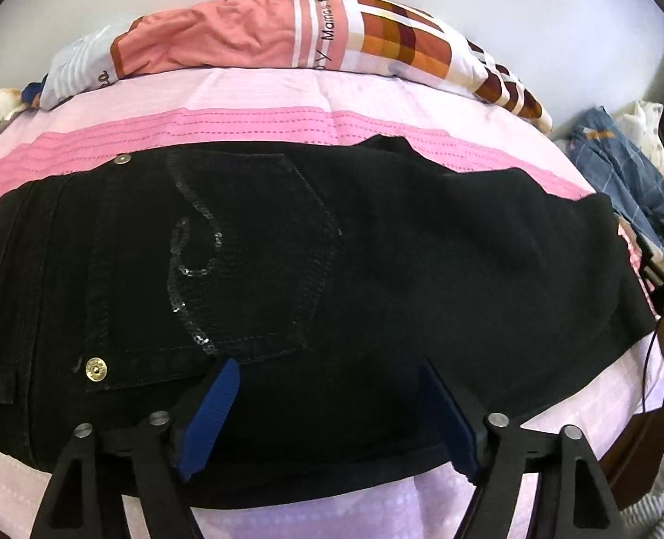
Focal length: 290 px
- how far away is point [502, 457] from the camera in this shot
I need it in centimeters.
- 5.2 cm
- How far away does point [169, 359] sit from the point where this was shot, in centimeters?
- 10.4 cm
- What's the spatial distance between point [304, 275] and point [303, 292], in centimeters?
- 0.9 cm
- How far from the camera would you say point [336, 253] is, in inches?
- 5.8 in
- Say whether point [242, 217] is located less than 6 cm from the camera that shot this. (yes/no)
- No
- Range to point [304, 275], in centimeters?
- 13.8 cm
